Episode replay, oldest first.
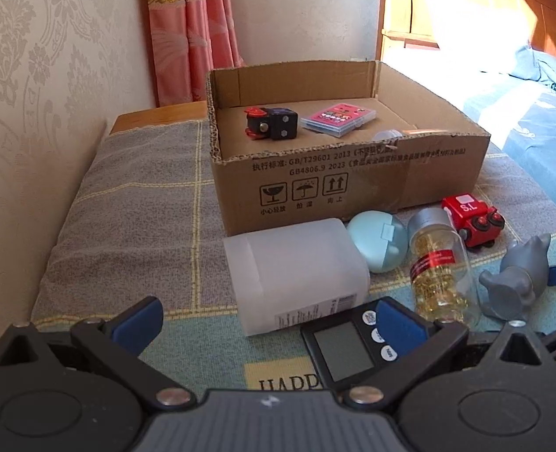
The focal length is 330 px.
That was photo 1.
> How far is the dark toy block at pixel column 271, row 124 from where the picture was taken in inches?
13.0in
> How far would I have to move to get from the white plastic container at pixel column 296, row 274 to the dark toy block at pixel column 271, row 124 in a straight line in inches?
7.6in
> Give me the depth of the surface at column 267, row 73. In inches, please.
16.1in
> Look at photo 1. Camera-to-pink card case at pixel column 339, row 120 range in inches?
14.2in
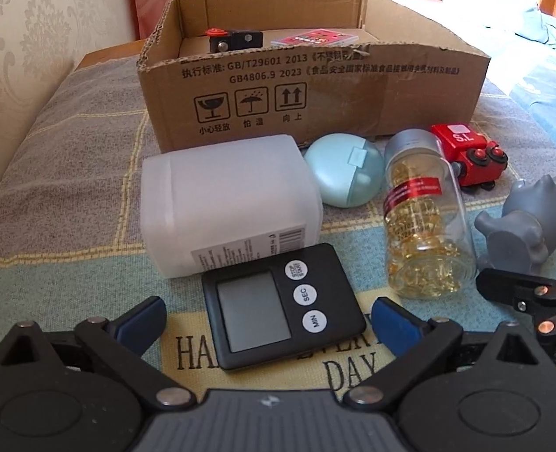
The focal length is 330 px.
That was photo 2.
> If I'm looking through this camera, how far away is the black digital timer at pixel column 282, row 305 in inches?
5.9in
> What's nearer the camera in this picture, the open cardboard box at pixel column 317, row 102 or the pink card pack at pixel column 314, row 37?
The open cardboard box
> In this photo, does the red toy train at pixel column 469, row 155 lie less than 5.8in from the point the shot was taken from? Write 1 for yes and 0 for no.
0
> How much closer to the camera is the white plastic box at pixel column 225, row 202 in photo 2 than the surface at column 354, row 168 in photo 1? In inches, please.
3.8in
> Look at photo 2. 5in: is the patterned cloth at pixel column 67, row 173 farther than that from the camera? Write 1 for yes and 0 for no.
1
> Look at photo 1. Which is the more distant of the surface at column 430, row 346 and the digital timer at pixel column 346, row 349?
The digital timer at pixel column 346, row 349
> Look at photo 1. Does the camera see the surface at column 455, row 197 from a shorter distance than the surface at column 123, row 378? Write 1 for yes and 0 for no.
0
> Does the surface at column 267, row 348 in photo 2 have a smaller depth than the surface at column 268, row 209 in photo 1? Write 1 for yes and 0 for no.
1
